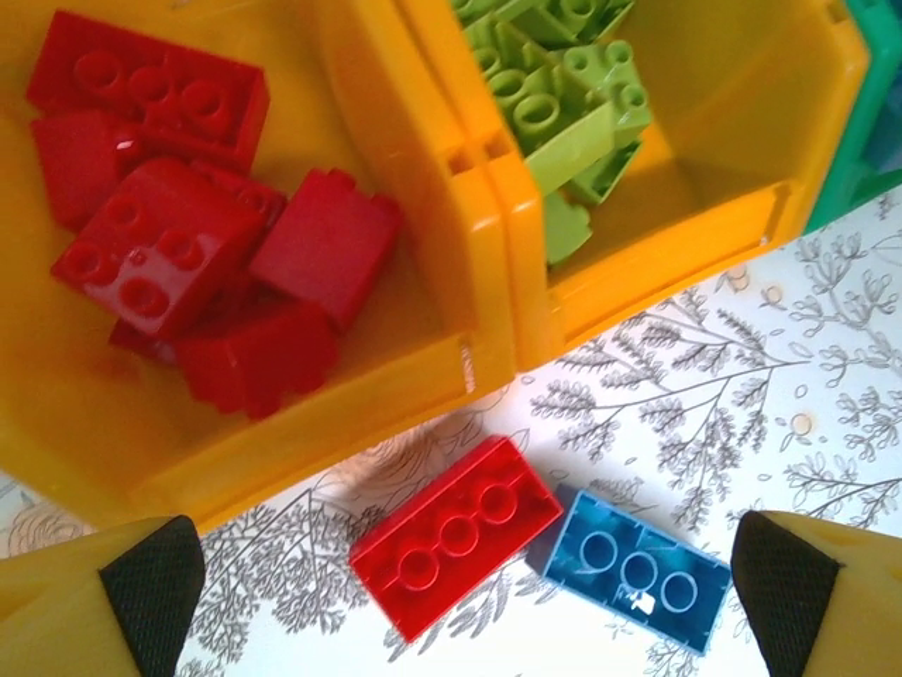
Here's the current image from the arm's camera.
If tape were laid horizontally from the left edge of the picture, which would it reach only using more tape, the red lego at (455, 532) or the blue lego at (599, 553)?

the blue lego

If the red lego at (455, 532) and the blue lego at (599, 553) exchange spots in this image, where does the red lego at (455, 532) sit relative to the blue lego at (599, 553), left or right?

right

